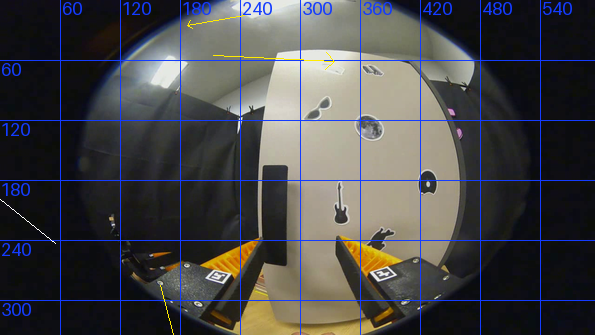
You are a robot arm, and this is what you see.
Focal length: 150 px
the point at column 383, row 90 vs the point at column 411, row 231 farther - the point at column 383, row 90
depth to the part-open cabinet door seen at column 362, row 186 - 163 mm
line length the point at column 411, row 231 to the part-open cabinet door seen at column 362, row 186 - 99 mm
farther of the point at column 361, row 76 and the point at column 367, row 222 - the point at column 361, row 76
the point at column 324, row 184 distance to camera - 176 mm
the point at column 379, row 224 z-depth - 149 mm
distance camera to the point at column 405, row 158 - 151 mm
